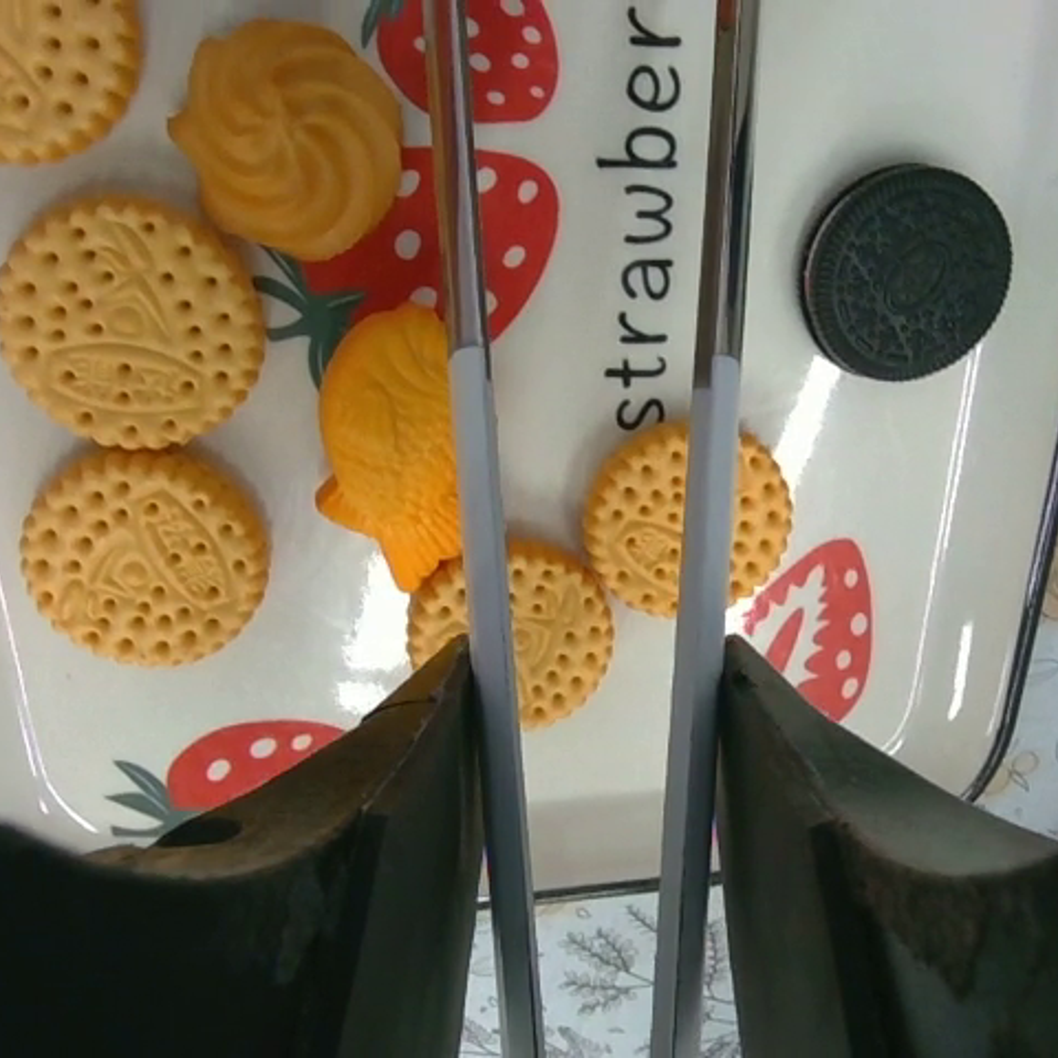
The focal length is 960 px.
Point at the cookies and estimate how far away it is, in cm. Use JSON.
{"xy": [131, 322], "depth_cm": 17.8}
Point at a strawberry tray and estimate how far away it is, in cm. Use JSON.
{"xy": [898, 510], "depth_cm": 23.9}
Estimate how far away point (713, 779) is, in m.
0.13
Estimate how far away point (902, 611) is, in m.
0.25
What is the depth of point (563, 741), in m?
0.24
